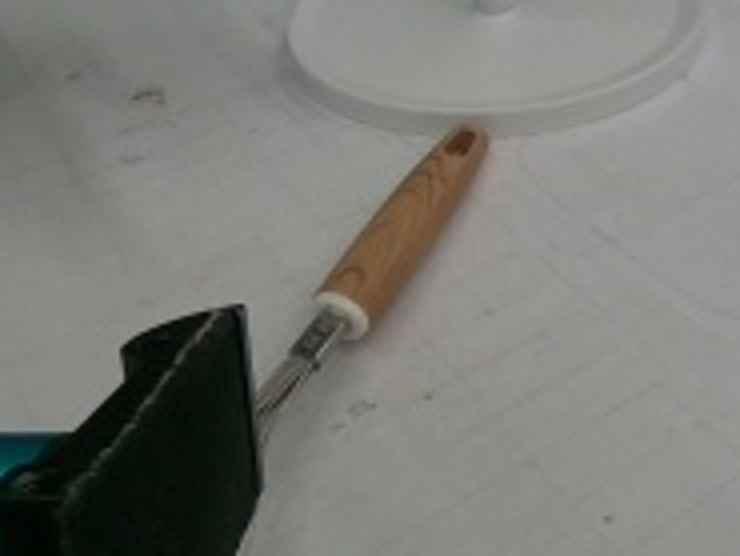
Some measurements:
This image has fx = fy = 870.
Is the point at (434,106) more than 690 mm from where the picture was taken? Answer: no
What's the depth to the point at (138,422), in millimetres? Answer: 75 mm
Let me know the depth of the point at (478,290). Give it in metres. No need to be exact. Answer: 0.30 m
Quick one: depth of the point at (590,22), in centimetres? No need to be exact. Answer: 41 cm
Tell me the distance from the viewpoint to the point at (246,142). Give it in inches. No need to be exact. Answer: 16 in
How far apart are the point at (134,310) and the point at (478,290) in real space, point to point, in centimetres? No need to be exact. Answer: 12 cm
